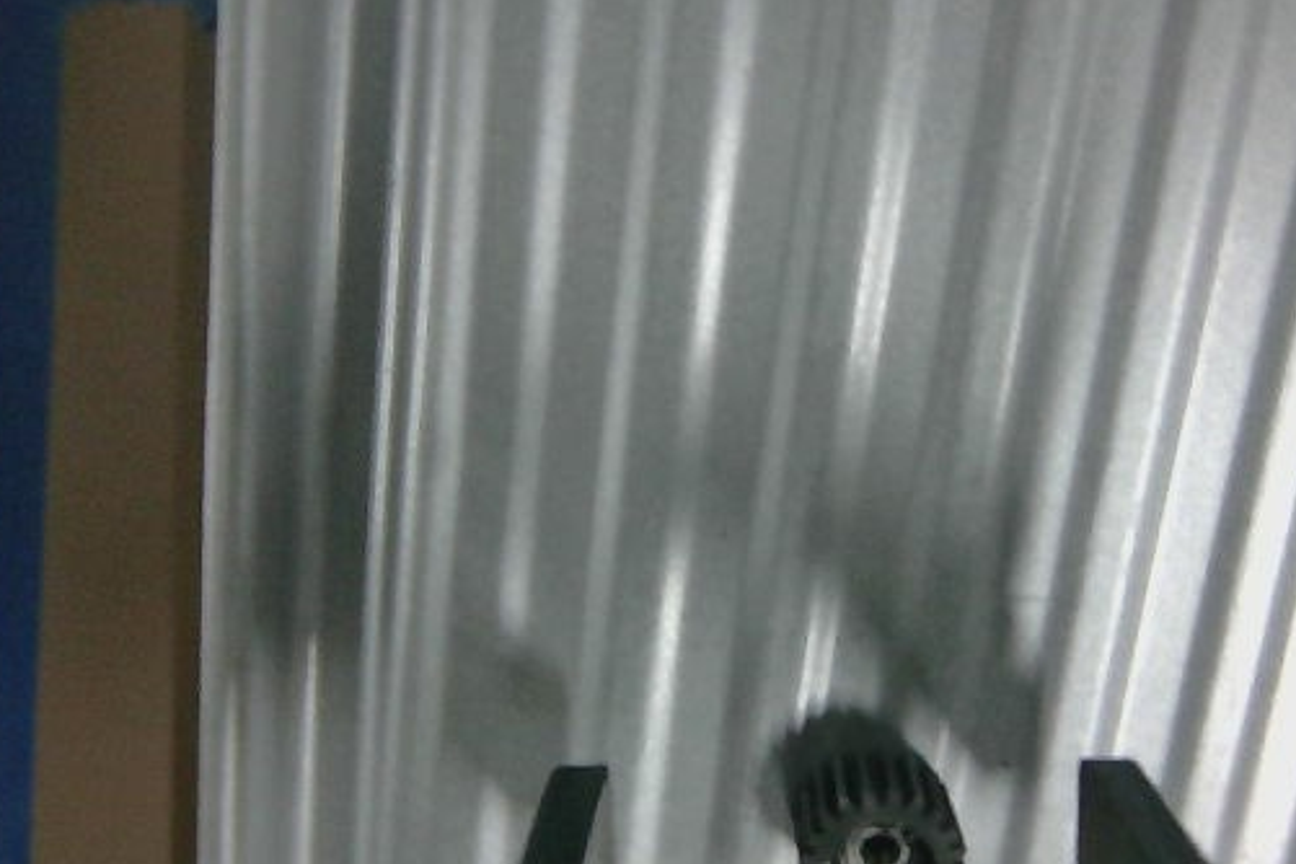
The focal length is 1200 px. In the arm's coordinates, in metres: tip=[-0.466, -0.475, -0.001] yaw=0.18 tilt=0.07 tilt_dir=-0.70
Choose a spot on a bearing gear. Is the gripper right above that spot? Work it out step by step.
Bearing gear: pixel (875, 854)
Where the gripper would land: (841, 821)
Gap right in the image ≈ 0.005 m
Gap up in the image ≈ -0.003 m
Image right, in the arm's axes = (cos(yaw), sin(yaw)) = (cos(0.18), sin(0.18)) = (0.984, 0.179)
Image up, in the arm's axes = (-sin(yaw), cos(yaw)) = (-0.179, 0.984)
Move = gap right · image right + gap up · image up = 0.005 · (0.984, 0.179) + (-0.003) · (-0.179, 0.984) = (0.005, -0.002) m
Goal = tip + move = (-0.466, -0.475) + (0.005, -0.002) = (-0.461, -0.477) m
Length of the move = √(0.005² + (-0.002)²) = 0.005 m
Lined up (within 0.02 m)? 0.005 < 0.02, so yes
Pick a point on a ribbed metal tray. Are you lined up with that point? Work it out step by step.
Ribbed metal tray: pixel (697, 288)
Where the gripper would land: (841, 821)
Gap right in the image ≈ -0.018 m
Gap up in the image ≈ 0.071 m
Image right, in the arm's axes = (cos(yaw), sin(yaw)) = (cos(0.18), sin(0.18)) = (0.984, 0.179)
Image up, in the arm's axes = (-sin(yaw), cos(yaw)) = (-0.179, 0.984)
Move = gap right · image right + gap up · image up = -0.018 · (0.984, 0.179) + 0.071 · (-0.179, 0.984) = (-0.030, 0.067) m
Goal = tip + move = (-0.466, -0.475) + (-0.030, 0.067) = (-0.496, -0.408) m
Length of the move = √((-0.030)² + 0.067²) = 0.073 m
Lined up (within 0.02 m)? 0.073 ≥ 0.02, so no
